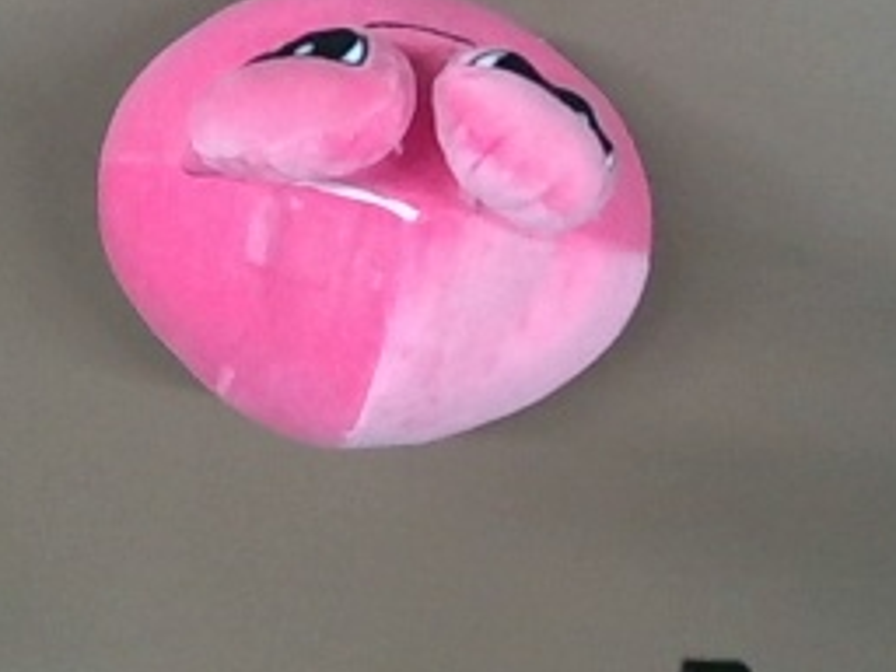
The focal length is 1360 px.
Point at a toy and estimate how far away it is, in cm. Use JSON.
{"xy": [379, 215], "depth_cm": 39.5}
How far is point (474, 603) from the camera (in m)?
0.57
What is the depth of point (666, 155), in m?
0.53
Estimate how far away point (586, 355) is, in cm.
46.1
